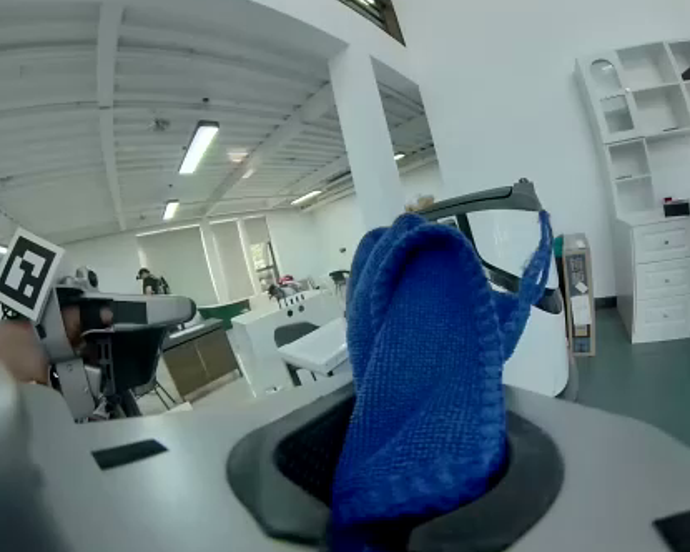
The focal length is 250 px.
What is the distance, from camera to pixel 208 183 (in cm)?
425.1

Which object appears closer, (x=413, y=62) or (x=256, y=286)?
(x=413, y=62)

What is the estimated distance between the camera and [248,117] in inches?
99.63

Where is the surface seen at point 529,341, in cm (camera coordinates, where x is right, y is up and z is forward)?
(63.4, -25.2, 72.6)

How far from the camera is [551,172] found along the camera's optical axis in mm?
1420

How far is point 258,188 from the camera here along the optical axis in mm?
5158

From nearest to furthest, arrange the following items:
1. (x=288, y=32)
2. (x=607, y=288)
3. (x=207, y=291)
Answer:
(x=288, y=32), (x=607, y=288), (x=207, y=291)

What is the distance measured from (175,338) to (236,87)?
2.645 meters

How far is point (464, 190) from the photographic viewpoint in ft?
6.537

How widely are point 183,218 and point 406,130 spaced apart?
17.072 ft

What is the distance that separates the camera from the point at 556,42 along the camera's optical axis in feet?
3.267

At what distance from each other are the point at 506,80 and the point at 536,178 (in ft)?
2.908

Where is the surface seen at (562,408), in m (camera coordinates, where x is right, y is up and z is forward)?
(0.063, -0.043, 0.055)

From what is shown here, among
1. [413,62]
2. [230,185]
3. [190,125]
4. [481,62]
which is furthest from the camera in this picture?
[230,185]

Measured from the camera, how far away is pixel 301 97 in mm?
2369

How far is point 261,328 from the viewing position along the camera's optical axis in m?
3.483

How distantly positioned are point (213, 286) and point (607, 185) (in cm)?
700.5

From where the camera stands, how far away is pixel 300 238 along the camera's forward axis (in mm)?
6201

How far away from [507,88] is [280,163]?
369.0 cm

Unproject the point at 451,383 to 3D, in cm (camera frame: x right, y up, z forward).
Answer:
(2.9, -3.1, 6.5)

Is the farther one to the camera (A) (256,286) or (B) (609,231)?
(A) (256,286)

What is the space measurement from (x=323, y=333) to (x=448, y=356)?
61.79 inches

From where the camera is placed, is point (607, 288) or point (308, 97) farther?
point (308, 97)
